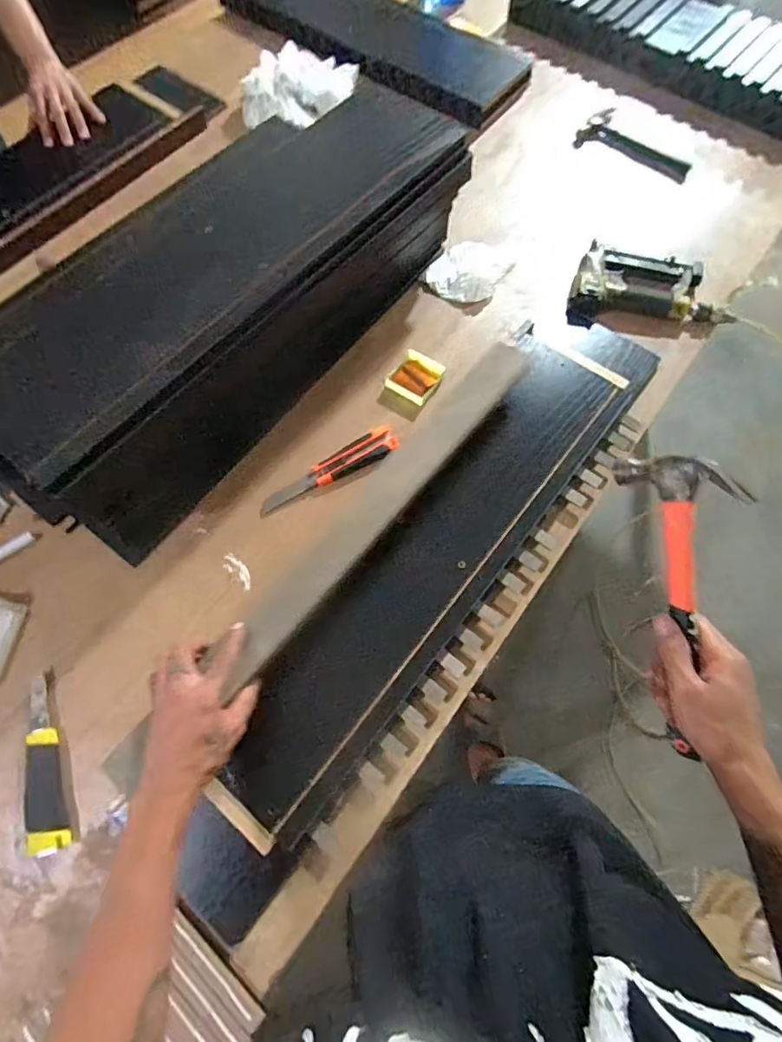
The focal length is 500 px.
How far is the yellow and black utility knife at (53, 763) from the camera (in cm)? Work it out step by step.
Opposite edges: (44, 672), (53, 854)
Real span parallel to the image plane ≈ 19.9 cm
Span in the image = √((53 − 44)² + (854 − 672)²) = 182 px
Depth = focal length × real span / span in the image = 500 × 19.9 / 182 = 54.7 cm
